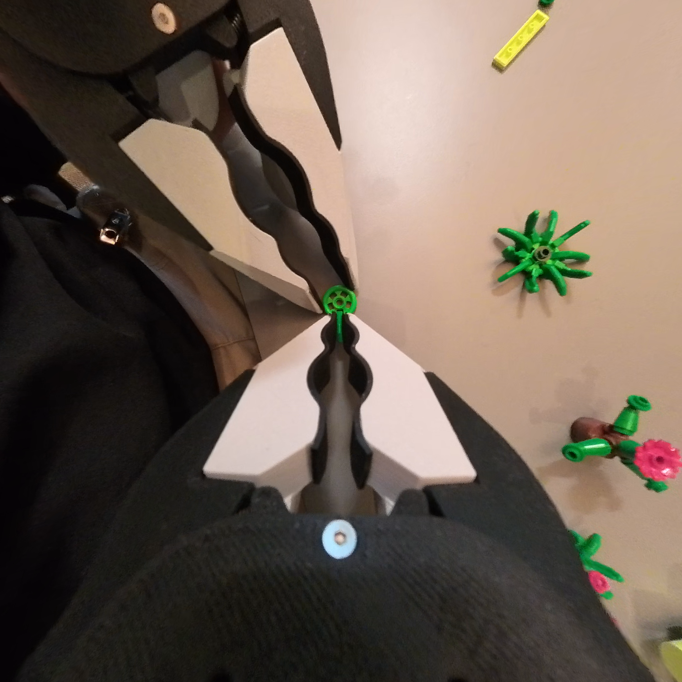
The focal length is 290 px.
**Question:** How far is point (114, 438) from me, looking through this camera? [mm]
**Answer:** I'd estimate 132 mm.

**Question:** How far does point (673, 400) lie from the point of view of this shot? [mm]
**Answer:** The camera is 140 mm from point (673, 400).

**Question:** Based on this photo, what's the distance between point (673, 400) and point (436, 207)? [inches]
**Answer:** Close to 6.0 in.

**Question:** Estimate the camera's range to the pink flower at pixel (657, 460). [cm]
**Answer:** The camera is 11.0 cm from the pink flower at pixel (657, 460).

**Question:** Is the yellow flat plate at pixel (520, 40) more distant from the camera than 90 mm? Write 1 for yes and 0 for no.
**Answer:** 1

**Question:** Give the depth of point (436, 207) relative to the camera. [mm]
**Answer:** About 158 mm.

